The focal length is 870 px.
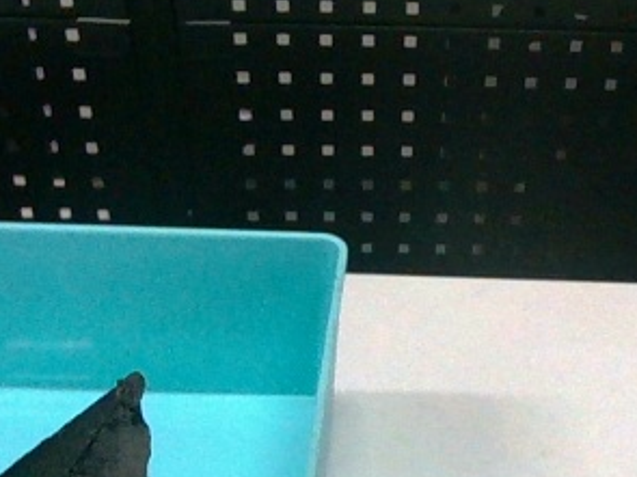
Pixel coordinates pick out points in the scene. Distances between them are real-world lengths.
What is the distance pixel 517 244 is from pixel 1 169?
20.09 inches

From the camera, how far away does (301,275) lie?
1.394ft

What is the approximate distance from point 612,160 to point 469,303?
359mm

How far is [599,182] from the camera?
828 mm

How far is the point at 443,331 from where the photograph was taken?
0.509 meters

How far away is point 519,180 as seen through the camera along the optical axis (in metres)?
0.831

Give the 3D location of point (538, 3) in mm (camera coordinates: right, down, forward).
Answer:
(194, -207, 738)

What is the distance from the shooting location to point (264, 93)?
2.634 ft

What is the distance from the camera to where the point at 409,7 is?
0.749m

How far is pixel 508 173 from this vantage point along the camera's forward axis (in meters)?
0.828

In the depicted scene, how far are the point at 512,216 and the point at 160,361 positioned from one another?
1.595ft

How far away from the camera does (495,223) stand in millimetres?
858

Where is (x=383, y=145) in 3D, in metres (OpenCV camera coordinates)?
(0.063, -0.089, 0.821)

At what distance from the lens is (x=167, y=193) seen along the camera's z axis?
86.7cm

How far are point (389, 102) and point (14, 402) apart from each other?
1.465 feet

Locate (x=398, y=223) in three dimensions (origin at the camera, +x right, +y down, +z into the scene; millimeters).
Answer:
(82, -15, 868)

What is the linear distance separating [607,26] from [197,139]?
1.287 ft

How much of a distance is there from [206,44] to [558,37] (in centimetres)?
31.4
